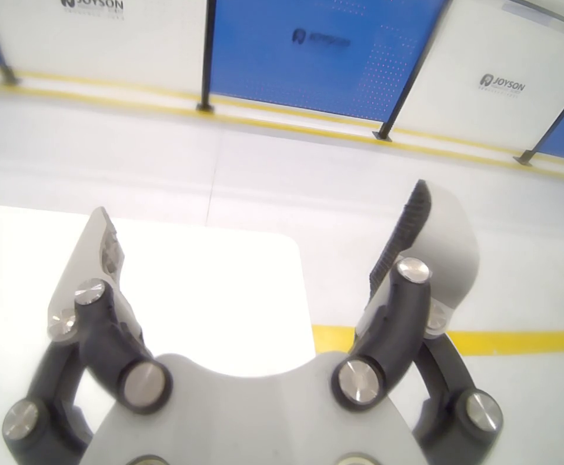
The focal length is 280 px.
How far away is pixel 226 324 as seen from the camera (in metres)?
0.389

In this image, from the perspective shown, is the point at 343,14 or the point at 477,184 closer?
the point at 343,14

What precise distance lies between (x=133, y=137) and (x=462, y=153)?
252.0cm

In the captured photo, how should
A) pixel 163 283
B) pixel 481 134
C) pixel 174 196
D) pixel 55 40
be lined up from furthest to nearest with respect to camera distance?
1. pixel 481 134
2. pixel 55 40
3. pixel 174 196
4. pixel 163 283

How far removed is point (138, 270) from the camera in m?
0.407

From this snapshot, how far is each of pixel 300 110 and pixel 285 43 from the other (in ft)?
1.644

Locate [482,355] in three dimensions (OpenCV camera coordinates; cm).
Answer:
(79.6, 49.1, 121.3)

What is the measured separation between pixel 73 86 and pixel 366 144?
86.59 inches

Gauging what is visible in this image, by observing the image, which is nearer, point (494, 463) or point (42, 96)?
point (494, 463)

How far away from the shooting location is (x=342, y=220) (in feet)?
4.942

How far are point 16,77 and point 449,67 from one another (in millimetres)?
3205

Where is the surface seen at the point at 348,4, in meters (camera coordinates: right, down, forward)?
(0.424, -1.425, 1.604)

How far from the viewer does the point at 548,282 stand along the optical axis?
1.566 meters

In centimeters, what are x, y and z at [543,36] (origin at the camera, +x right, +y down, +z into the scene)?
(186.5, -136.8, 181.8)

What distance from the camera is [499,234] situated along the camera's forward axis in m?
1.735

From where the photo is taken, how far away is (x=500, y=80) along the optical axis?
6.730 ft

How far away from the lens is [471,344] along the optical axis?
4.047ft

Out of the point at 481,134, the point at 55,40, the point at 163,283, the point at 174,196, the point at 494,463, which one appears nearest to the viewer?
the point at 163,283

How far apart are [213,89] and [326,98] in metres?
0.847

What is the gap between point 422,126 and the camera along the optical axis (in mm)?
2308

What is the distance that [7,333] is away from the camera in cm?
31.4

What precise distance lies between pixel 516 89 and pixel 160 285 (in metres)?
2.889

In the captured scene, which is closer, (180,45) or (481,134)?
(180,45)
